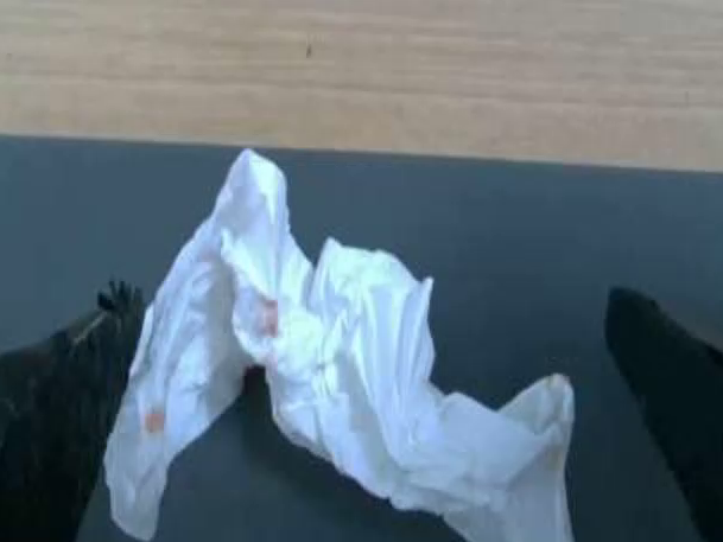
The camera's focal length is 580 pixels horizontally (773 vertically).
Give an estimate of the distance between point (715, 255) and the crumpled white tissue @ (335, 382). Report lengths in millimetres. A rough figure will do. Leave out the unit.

139

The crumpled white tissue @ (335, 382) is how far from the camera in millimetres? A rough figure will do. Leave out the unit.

118

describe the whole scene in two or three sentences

A wrinkled white piece of thin, tissue-like material with some orange-pink marks is on a dark grey surface. A light wood-grain surface runs along the top of the view. Dark gripper fingers come in from the left and right edges.

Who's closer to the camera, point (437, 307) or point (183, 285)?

point (183, 285)

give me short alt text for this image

Crumpled white tissue-like sheet on a dark grey surface, between two gripper fingers.

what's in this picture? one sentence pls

A crumpled, thin white sheet with a few orange-pink stains lies on a dark grey surface between two dark gripper fingers.

